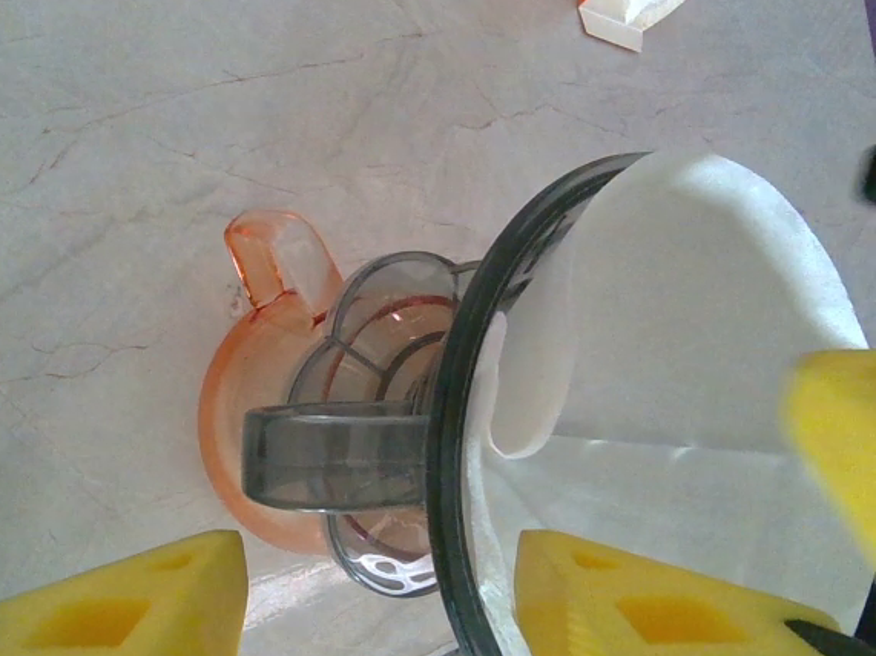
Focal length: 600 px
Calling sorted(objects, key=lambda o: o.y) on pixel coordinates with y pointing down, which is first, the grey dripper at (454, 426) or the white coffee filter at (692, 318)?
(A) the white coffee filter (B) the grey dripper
(A)
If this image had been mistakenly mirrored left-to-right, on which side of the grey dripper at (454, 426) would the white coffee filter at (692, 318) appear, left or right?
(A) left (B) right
(A)
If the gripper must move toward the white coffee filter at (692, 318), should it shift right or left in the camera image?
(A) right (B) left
(A)
